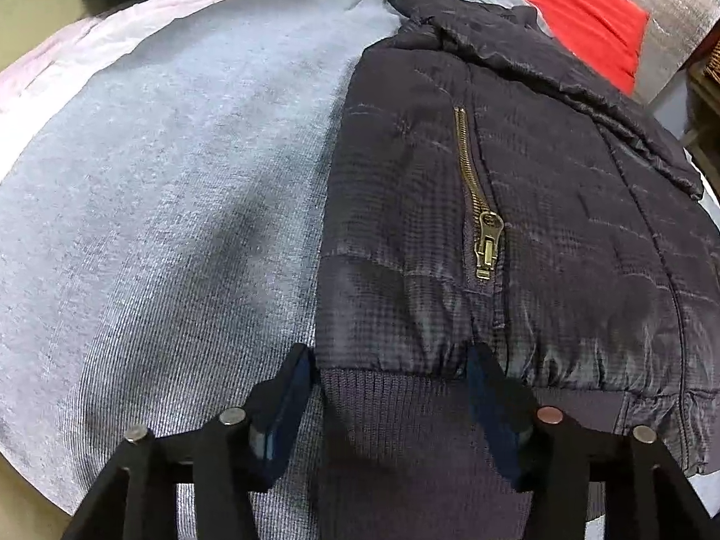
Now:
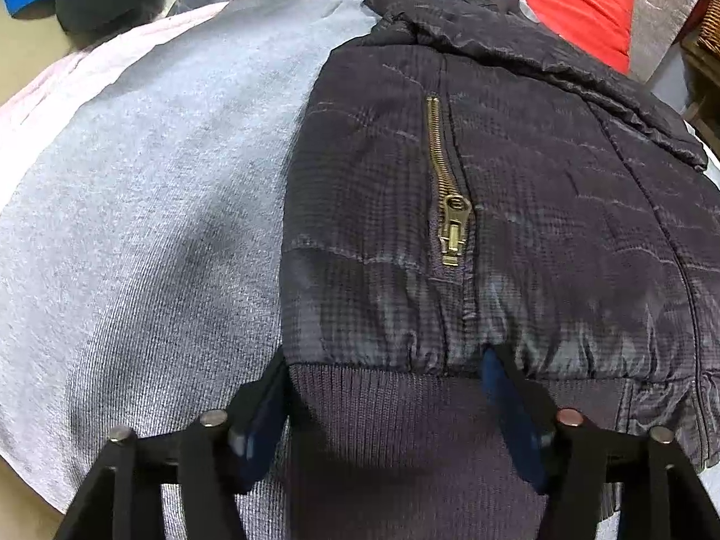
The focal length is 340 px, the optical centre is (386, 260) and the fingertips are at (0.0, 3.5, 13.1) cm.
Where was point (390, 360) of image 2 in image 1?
[427, 368]
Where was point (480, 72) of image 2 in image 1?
[502, 86]
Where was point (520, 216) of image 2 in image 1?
[542, 236]
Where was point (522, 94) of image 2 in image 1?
[539, 111]
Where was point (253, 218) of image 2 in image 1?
[288, 215]
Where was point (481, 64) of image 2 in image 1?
[502, 77]
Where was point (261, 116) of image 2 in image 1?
[294, 107]
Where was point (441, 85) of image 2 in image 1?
[467, 96]
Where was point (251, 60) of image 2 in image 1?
[280, 47]
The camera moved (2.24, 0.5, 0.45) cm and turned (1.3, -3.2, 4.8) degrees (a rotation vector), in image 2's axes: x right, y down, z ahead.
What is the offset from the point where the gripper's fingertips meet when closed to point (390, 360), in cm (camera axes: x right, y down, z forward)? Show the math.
Match in image 1: (427, 368)
Lens distortion: small
With the camera's turn undone = (427, 368) rotated by (-1.3, 3.2, -4.8) degrees = (456, 373)
Shift in x = 456 - 390 = 66 px
Pixels from centre = 456 - 386 = 70 px
Depth = (focal length * move right - pixels from centre * move ahead) / shift = (340 * 2.24 - 70 * 0.45) / 66 = (761.6 - 31.5) / 66 = 730.1 / 66 = 11.1 cm
Right of the camera ~ 0.2 cm
Down from the camera ~ 3.4 cm
Offset = (right, down, depth) - fingertips = (0.2, 3.4, 11.1) - (0.0, 3.5, 13.1) = (0.2, -0.1, -2.0) cm
Between the fingers? yes
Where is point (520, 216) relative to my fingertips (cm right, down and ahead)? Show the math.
Match in image 1: (542, 236)
Lens distortion: too large to triangulate
Depth by eye ~ 14.2 cm
Right of the camera ~ 6.0 cm
Down from the camera ~ -1.9 cm
Offset = (right, down, depth) - fingertips = (6.0, -1.9, 14.2) - (0.0, 3.5, 13.1) = (6.0, -5.4, 1.1) cm
Between the fingers? no
